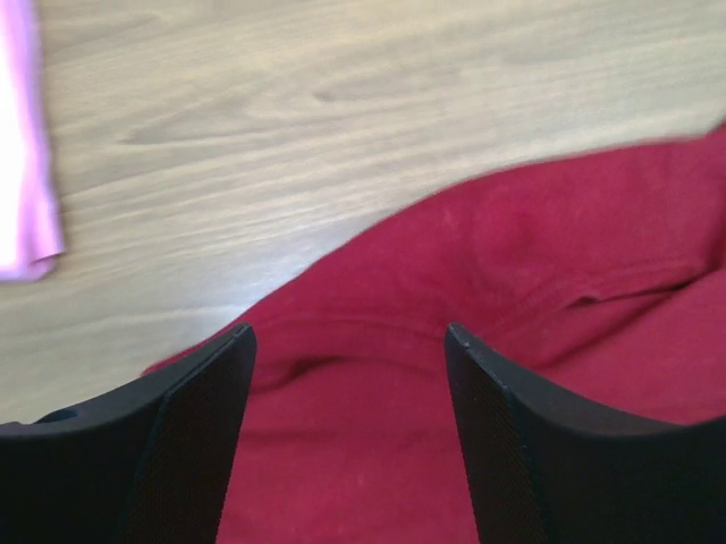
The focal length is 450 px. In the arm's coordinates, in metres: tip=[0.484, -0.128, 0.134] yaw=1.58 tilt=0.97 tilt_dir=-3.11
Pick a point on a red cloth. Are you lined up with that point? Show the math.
Red cloth: at (581, 263)
Where the gripper would land, going straight down: (362, 327)
Error right in the picture ~ 0.126 m
Error up in the picture ~ 0.036 m
Picture right, in the arm's axes = (cos(yaw), sin(yaw)) = (cos(1.58), sin(1.58)) = (-0.009, 1.000)
Picture up, in the arm's axes = (-sin(yaw), cos(yaw)) = (-1.000, -0.009)
Move = error right * picture right + error up * picture up = 0.126 * (-0.009, 1.000) + 0.036 * (-1.000, -0.009) = (-0.037, 0.126) m
Goal = tip + move = (0.484, -0.128) + (-0.037, 0.126) = (0.447, -0.002) m
Length of the move = sqrt((-0.037)**2 + 0.126**2) = 0.131 m
Lined up (within 0.02 m)? 0.131 >= 0.02, so no
